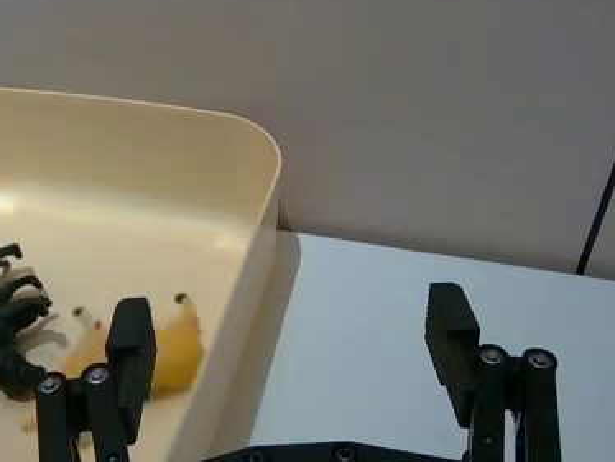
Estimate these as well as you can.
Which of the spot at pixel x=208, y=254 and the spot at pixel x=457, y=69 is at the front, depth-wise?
The spot at pixel x=457, y=69 is closest.

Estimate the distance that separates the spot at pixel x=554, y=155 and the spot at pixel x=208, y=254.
Straight line: 206 mm.

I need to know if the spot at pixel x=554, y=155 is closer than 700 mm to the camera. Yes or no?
Yes.

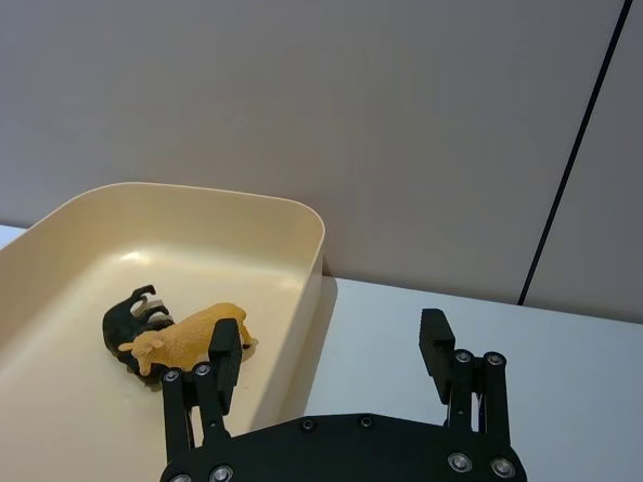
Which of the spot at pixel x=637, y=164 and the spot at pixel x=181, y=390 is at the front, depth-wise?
The spot at pixel x=181, y=390 is closest.

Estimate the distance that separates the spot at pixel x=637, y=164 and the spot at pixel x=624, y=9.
Straight line: 104 mm.

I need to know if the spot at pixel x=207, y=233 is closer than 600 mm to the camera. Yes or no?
Yes.

